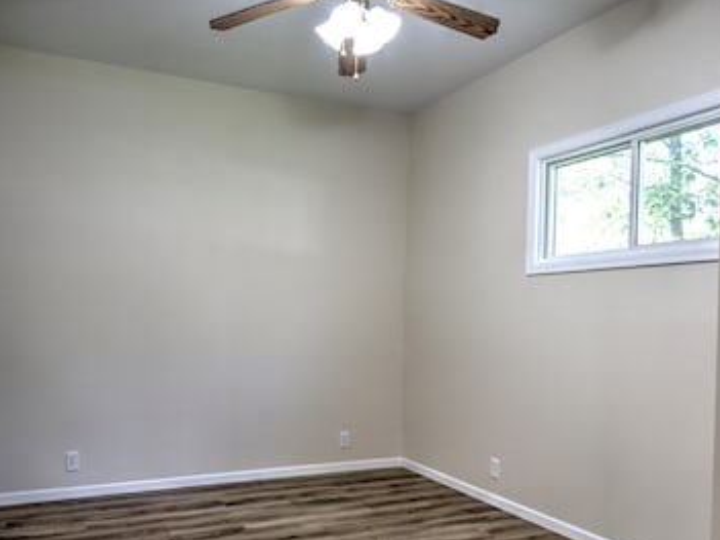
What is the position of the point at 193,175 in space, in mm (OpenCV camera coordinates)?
(-1165, -641, 4439)

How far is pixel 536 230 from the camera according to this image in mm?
3909

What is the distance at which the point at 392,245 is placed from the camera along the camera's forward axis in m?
5.18

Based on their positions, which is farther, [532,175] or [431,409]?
[431,409]

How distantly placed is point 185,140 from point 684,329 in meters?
3.30

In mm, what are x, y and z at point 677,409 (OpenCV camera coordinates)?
(1495, 667, 2957)

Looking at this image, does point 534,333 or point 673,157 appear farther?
point 534,333

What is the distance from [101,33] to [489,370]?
10.3ft

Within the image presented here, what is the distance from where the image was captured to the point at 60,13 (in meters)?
3.51

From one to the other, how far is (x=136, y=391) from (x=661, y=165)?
3.42m

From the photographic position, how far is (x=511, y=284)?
4.05 meters

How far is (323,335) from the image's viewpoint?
4836 millimetres

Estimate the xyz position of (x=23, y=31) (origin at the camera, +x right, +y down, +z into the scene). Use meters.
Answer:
(-1.95, -1.36, 3.73)

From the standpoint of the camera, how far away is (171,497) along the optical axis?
398cm

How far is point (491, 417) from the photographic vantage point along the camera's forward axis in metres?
4.12

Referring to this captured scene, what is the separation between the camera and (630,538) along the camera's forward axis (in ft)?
10.2

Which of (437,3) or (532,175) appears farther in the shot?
(532,175)

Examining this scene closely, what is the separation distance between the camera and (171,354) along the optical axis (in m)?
4.27

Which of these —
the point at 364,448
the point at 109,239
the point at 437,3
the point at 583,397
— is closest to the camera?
the point at 437,3

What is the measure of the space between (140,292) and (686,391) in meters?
3.30

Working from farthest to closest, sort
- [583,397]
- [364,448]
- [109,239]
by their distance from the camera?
[364,448], [109,239], [583,397]

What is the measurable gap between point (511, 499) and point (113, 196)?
3.26 m

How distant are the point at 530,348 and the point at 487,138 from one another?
1.47 meters
